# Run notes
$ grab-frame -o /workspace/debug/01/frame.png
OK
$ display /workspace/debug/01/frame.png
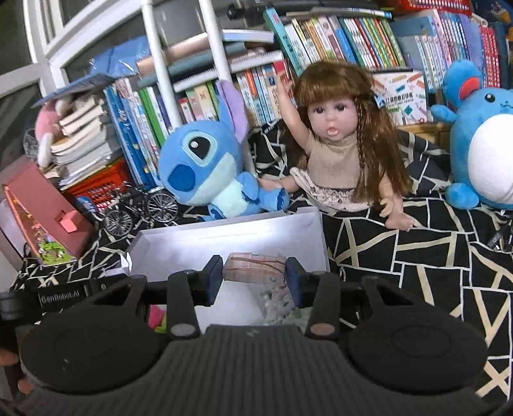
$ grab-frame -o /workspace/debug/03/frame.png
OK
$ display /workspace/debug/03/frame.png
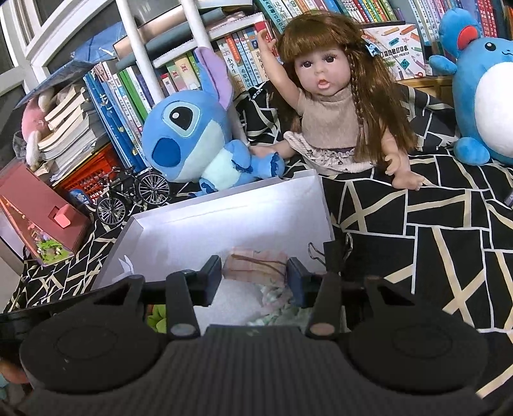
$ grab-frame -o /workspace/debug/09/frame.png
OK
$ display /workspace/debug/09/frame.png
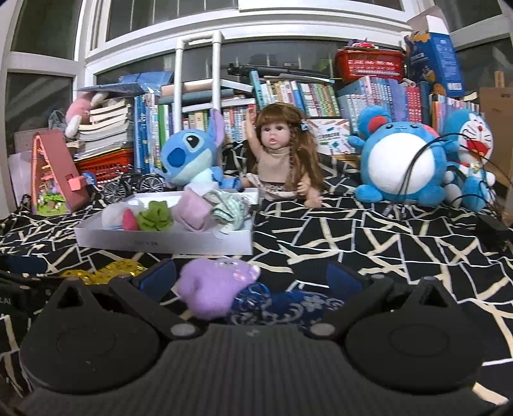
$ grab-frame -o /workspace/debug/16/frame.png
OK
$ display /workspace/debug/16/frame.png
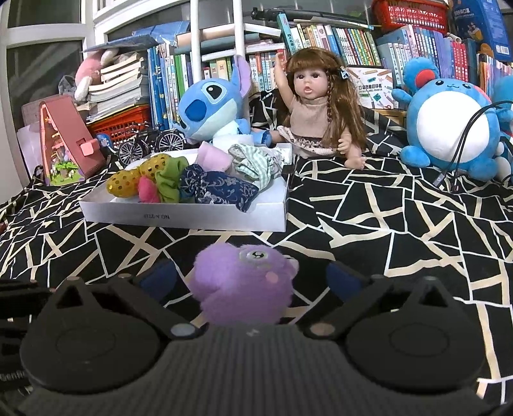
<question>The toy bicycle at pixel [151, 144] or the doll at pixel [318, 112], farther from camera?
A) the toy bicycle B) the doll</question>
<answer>A</answer>
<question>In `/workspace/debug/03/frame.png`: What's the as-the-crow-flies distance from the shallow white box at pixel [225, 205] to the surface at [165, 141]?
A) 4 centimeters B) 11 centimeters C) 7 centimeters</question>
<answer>B</answer>
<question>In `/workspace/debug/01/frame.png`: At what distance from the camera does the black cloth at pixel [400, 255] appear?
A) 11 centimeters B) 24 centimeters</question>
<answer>B</answer>
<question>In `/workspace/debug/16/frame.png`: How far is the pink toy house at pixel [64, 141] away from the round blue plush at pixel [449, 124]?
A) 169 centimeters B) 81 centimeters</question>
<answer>B</answer>
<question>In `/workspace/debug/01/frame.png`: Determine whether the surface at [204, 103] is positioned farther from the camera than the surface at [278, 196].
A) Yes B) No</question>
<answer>A</answer>
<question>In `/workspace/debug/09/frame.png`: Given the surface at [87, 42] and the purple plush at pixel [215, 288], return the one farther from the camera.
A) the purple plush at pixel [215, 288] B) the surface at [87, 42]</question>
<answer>B</answer>
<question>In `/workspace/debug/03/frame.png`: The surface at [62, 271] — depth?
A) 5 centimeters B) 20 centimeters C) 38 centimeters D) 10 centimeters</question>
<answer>C</answer>
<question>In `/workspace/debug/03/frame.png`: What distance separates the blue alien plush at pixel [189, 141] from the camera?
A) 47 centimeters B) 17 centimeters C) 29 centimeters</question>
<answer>C</answer>
